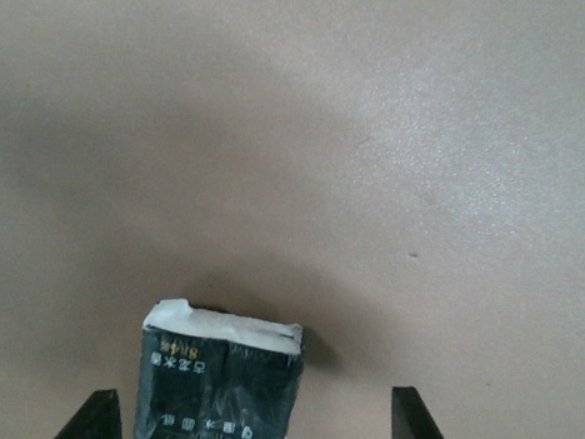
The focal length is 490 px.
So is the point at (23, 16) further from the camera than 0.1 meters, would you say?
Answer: Yep
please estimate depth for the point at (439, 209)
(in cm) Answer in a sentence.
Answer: Relative to the camera, the point at (439, 209) sits at a depth of 17.0 centimeters.
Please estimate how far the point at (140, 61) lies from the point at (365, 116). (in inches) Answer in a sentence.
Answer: The point at (140, 61) and the point at (365, 116) are 3.1 inches apart.
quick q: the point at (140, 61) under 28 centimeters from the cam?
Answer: Yep
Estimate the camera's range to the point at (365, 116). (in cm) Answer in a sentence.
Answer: The point at (365, 116) sits 16.4 centimeters from the camera.
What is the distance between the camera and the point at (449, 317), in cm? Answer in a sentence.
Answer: From the viewpoint of this photo, the point at (449, 317) is 17.7 centimeters away.
